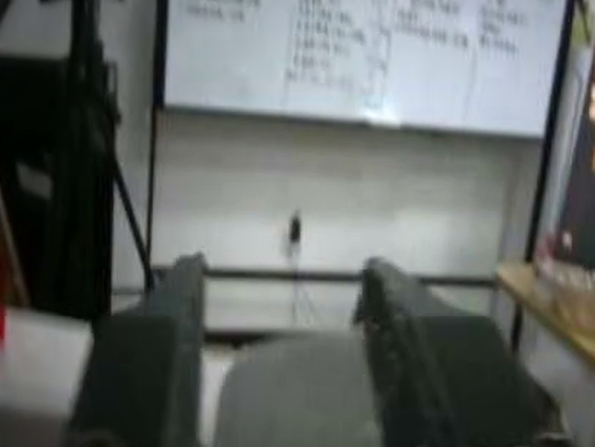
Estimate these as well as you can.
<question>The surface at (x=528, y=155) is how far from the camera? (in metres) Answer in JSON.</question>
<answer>{"answer_m": 2.99}</answer>
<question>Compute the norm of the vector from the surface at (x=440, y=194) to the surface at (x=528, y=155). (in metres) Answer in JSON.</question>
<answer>{"answer_m": 0.39}</answer>
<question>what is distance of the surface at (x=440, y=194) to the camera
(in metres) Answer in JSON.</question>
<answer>{"answer_m": 2.92}</answer>
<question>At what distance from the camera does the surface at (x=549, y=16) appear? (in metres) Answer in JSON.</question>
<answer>{"answer_m": 2.64}</answer>
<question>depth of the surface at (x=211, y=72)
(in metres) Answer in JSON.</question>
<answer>{"answer_m": 2.33}</answer>
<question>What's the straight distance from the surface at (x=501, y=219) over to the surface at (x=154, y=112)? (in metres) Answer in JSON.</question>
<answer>{"answer_m": 1.51}</answer>
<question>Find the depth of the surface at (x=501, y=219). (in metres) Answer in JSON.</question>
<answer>{"answer_m": 3.03}</answer>
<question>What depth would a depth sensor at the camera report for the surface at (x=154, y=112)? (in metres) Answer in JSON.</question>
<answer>{"answer_m": 2.33}</answer>
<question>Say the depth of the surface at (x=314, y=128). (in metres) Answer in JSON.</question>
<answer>{"answer_m": 2.71}</answer>
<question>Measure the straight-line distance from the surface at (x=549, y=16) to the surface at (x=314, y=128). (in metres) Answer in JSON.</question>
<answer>{"answer_m": 0.87}</answer>
